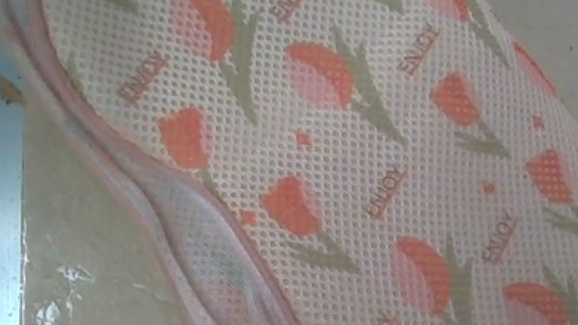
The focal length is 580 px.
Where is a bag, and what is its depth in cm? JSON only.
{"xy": [345, 145], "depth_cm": 21.3}
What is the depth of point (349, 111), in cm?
21.6
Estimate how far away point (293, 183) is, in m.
0.206
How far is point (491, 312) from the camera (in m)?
0.211
